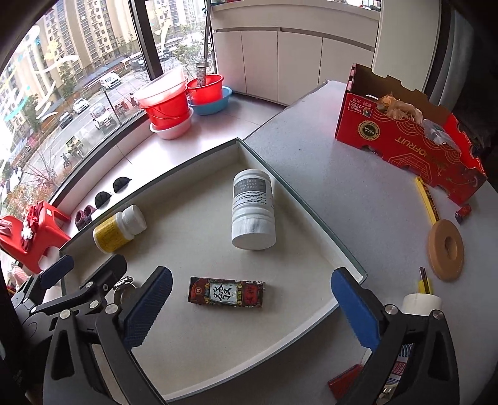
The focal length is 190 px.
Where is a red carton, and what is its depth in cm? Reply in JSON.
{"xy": [405, 146], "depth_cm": 20.3}
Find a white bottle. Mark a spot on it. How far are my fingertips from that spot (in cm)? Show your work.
Where the fingertips would meet: at (252, 265), depth ≈ 12.9 cm
White bottle: at (253, 208), depth ≈ 16.4 cm
Forward = object depth - fingertip depth = 16.4 - 12.9 = 3.5 cm
Right of the fingertips ≈ 0.1 cm
Down from the fingertips ≈ -4.0 cm
Total distance = √(forward² + right² + down²) = √(3.5² + 0.1² + (-4.0)²) = 5.3 cm
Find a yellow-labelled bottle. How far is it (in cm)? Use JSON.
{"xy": [117, 229], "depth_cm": 17.0}
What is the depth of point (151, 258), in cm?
18.2
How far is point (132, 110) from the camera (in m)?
1.09
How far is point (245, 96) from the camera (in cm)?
141.5
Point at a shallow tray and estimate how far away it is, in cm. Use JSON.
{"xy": [312, 216], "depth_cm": 16.7}
